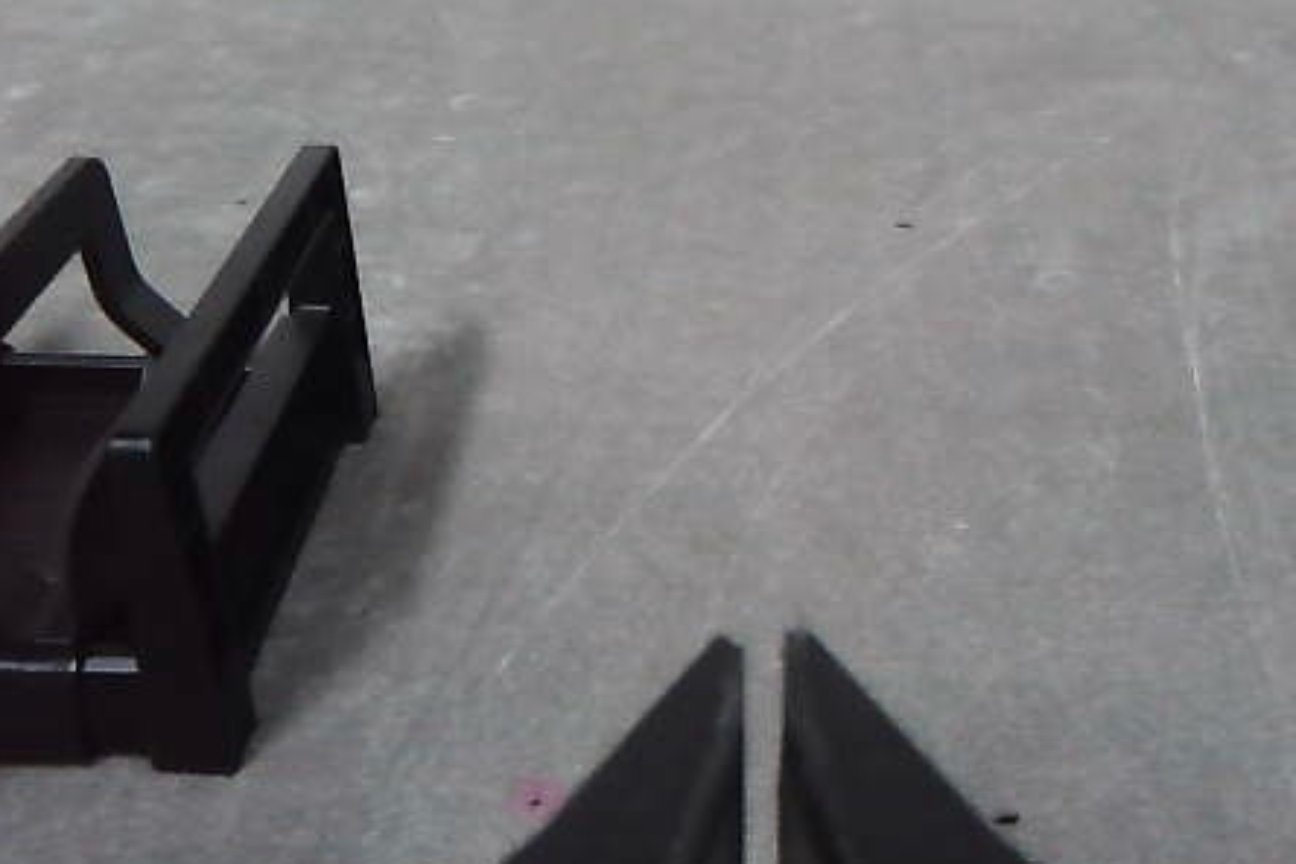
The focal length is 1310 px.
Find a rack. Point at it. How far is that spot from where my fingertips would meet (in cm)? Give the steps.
Where the fingertips would meet: pixel (769, 679), depth ≈ 12.3 cm
Rack: pixel (126, 512), depth ≈ 21.9 cm
Ahead = object depth − fingertip depth = 21.9 − 12.3 = 9.6 cm
Right of the fingertips ≈ -10.6 cm
Down from the fingertips ≈ -0.5 cm
Straight-line distance = √(ahead² + right² + down²) = √(9.6² + (-10.6)² + (-0.5)²) = 14.3 cm
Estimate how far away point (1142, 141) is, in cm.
52.7
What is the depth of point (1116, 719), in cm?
27.4
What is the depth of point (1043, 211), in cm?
47.0
